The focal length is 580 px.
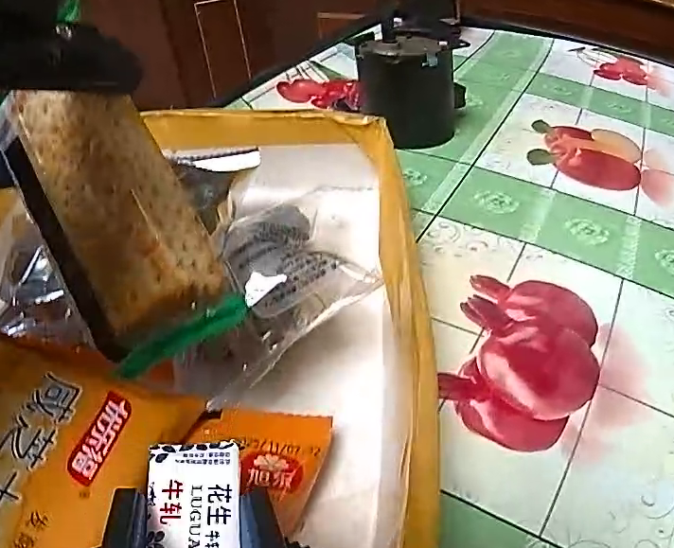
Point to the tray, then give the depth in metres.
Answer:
(412,306), 0.167 metres

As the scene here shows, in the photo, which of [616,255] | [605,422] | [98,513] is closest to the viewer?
[98,513]

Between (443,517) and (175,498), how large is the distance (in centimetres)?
8.8

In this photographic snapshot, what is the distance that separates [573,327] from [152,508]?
0.586 ft

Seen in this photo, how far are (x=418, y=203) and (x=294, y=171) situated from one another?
6.4 cm

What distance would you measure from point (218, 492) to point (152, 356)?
0.174ft

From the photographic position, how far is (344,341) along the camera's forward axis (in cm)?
21.4

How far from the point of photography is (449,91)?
0.330m

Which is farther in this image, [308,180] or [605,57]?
[605,57]

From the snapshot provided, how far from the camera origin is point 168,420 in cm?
14.8

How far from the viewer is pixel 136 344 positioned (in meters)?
0.152

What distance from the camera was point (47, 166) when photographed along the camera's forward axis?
0.501 feet

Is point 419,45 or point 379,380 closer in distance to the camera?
point 379,380

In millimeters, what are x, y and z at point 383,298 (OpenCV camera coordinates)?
(18, 9, 228)

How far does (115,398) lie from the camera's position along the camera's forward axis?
0.145m

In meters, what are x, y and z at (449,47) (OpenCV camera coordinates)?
(0.072, -0.132, 0.322)

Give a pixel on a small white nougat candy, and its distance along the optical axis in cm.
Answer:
(194, 516), 10.8 cm

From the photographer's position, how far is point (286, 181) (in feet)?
0.929

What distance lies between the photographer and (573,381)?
0.201 metres
